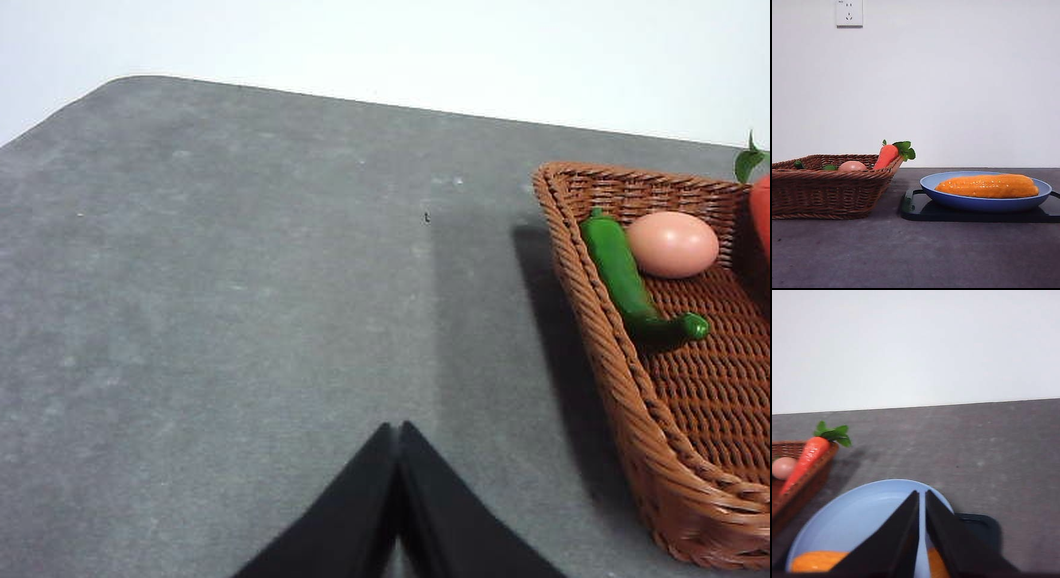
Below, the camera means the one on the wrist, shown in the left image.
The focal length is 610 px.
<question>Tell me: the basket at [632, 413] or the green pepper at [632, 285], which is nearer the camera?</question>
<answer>the basket</answer>
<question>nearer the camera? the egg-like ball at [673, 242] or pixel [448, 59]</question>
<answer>the egg-like ball at [673, 242]</answer>
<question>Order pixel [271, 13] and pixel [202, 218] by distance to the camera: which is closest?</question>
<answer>pixel [202, 218]</answer>
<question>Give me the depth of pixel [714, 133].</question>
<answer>approximately 72.8 centimeters</answer>
